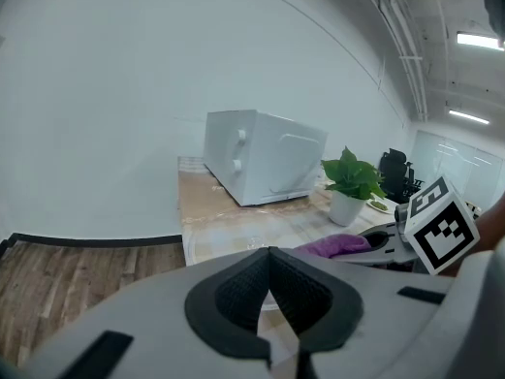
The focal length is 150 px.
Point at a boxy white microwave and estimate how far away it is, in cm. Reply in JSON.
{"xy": [263, 169], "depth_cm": 36.9}
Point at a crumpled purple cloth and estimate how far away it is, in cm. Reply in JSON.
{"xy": [328, 245], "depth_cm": 20.7}
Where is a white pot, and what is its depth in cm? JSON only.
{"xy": [345, 211], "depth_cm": 37.9}
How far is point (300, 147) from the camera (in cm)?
41.7
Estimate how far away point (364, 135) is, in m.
2.035
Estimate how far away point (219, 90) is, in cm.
86.3
